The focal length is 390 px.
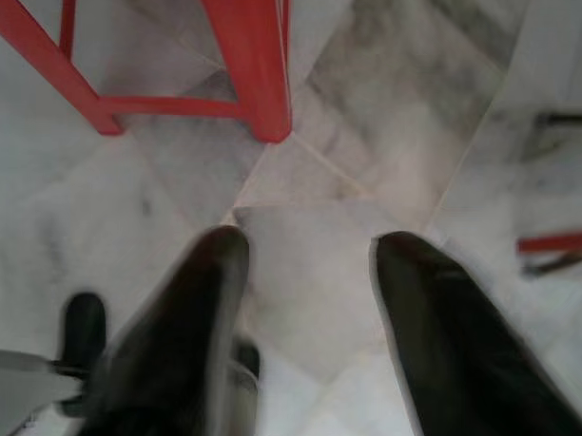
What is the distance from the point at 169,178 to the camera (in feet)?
2.172

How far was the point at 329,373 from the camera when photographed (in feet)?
2.170

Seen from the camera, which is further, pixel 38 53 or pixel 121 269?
pixel 121 269

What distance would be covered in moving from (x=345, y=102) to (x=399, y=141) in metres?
0.120

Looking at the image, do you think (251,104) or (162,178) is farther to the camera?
(162,178)

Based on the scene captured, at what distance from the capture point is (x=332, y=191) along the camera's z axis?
67.6cm

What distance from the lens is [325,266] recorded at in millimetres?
670

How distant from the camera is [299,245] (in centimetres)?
66.9

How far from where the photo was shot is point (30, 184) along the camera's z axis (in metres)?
0.653

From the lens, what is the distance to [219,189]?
665 mm

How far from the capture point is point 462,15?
27.65 inches

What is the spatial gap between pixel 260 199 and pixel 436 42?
0.436m

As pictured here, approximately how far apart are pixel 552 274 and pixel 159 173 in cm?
73.0

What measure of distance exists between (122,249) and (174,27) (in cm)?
40.1

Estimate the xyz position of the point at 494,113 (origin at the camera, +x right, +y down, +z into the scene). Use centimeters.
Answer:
(37.6, -19.3, 70.0)

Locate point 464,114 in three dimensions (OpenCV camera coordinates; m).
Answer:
(0.317, -0.190, 0.695)

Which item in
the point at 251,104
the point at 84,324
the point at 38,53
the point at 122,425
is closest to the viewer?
the point at 122,425

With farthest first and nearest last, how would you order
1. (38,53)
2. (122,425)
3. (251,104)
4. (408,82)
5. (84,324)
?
(408,82) → (84,324) → (251,104) → (38,53) → (122,425)

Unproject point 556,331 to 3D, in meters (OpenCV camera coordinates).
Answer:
(0.482, 0.205, 0.687)

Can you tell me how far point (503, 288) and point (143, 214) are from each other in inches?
25.76

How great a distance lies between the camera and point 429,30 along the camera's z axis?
69.8 centimetres

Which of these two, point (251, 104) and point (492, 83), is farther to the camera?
point (492, 83)

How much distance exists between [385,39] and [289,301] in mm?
505
